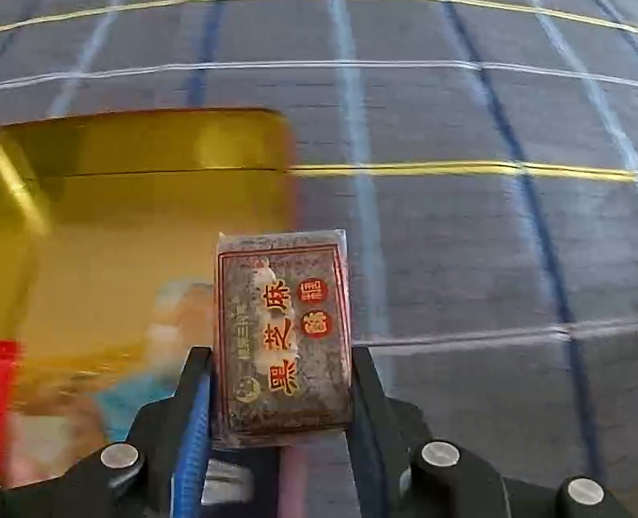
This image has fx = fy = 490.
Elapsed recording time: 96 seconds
Camera-to-spot at pixel (x=478, y=325) range? A rough figure will do.

roughly 0.23 meters

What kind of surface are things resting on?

A dark grey plaid cloth

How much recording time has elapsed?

96 seconds

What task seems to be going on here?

Moving a wrapped snack into or out of a tin

What depth would a depth sensor at the camera report for the open gold tin at (x=91, y=269)? A rough figure will do.

roughly 0.25 meters

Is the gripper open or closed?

The gripper is closed around a small wrapped packet.

Let me know the depth of the spot at pixel (x=310, y=77). A rough figure will do.

roughly 0.33 meters

Is the black sesame snack block at (x=284, y=333) nearer to the camera than the spot at pixel (x=597, y=6), or the other way round?

the black sesame snack block at (x=284, y=333)

